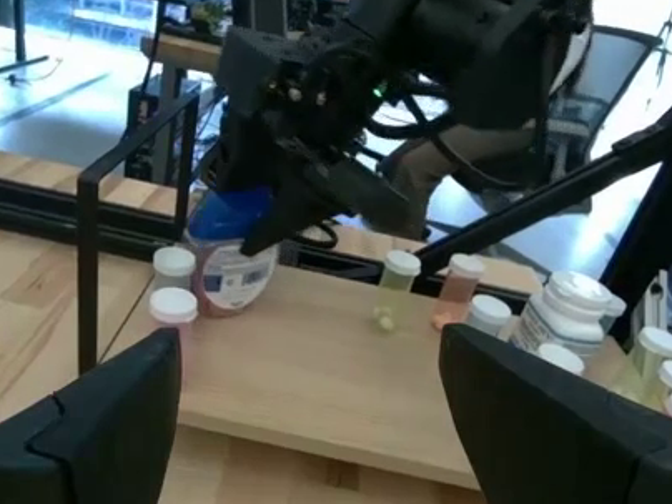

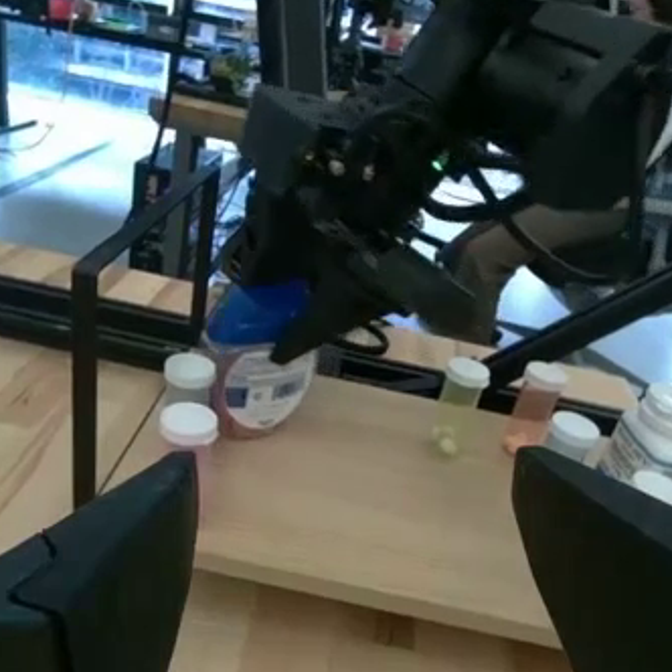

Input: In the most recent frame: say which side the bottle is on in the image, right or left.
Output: right
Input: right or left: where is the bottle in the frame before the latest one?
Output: right
